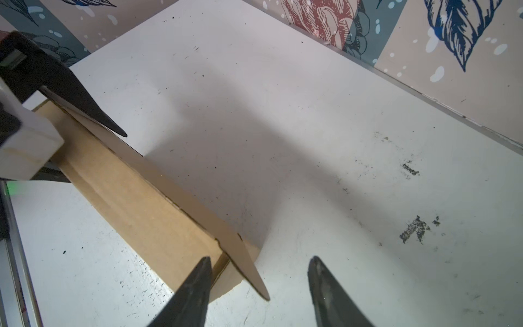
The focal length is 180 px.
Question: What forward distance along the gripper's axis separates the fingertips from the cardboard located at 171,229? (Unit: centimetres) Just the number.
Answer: 3.7

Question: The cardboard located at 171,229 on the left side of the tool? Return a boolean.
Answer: true

